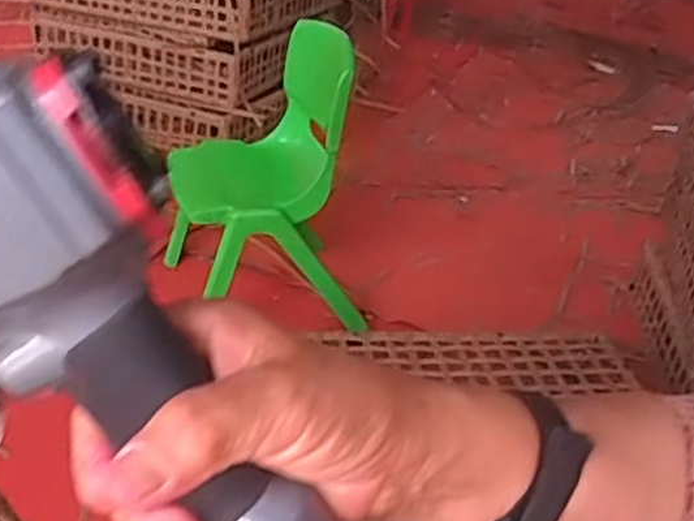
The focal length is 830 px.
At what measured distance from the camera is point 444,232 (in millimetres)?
2135

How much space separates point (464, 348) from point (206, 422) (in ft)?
3.966

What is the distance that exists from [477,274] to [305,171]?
588mm

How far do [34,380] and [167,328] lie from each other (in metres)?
0.043

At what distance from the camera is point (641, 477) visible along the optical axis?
1.167ft

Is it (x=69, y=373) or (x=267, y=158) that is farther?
(x=267, y=158)

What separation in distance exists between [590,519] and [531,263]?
1867 millimetres

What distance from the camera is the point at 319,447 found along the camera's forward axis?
26.3 cm

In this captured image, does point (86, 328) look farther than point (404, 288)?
No

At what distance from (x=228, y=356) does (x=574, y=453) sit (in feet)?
0.497

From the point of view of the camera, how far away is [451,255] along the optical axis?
6.940 ft

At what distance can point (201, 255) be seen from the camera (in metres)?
1.841

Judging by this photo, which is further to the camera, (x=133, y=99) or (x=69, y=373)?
(x=133, y=99)

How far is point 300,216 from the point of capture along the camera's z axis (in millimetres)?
1538

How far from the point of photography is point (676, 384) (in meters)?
1.460

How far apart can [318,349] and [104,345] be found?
0.075 m

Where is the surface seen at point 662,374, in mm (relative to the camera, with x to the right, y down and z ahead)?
(578, 209, 1533)

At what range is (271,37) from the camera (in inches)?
96.06

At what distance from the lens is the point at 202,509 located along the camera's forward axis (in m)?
0.270

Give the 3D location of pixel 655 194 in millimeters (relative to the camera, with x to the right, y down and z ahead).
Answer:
(940, -200, 2557)

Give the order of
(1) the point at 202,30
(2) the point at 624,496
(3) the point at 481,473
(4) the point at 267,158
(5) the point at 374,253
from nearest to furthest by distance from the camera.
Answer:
(3) the point at 481,473 → (2) the point at 624,496 → (4) the point at 267,158 → (5) the point at 374,253 → (1) the point at 202,30

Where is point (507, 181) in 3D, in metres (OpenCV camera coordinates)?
(0.477, -0.235, 2.490)

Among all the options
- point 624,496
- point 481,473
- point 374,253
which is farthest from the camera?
point 374,253
